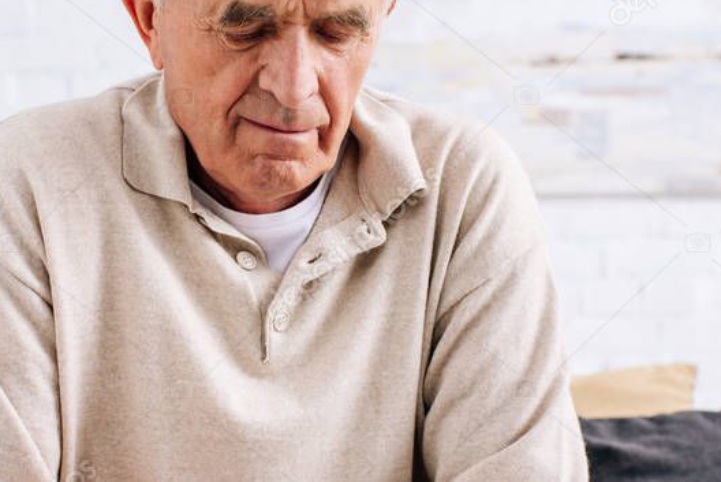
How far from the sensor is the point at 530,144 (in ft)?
7.59

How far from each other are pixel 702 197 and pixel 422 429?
1.26m

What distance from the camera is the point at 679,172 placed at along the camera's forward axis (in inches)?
92.0

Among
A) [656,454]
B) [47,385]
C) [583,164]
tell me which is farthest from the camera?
[583,164]

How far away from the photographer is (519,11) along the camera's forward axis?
92.6 inches

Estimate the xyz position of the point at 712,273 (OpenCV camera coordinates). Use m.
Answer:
(0.65, 0.06, 2.33)

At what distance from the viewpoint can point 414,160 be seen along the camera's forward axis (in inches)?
50.4

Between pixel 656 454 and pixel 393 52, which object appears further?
pixel 393 52

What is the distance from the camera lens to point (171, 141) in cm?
127

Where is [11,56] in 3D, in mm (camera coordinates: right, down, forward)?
(-654, -346, 2299)

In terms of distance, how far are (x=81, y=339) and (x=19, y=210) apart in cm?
14

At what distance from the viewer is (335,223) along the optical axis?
4.14ft

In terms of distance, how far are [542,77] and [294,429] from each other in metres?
1.32

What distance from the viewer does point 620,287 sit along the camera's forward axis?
232cm

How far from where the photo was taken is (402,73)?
2.32 meters

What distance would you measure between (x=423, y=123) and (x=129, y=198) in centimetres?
33

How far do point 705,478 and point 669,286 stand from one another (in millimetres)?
811

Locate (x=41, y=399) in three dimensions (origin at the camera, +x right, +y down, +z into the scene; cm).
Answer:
(-30, 15, 114)

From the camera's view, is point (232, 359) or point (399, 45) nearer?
point (232, 359)

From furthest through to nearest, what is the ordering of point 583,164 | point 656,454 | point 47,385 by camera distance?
point 583,164, point 656,454, point 47,385

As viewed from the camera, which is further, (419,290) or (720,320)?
(720,320)

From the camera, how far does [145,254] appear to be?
122 cm

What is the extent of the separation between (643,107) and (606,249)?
0.27 metres
